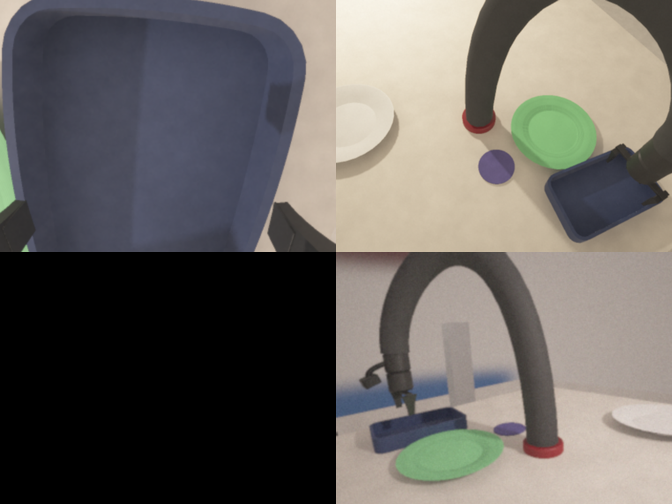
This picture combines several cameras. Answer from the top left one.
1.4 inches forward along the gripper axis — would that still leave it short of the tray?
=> yep
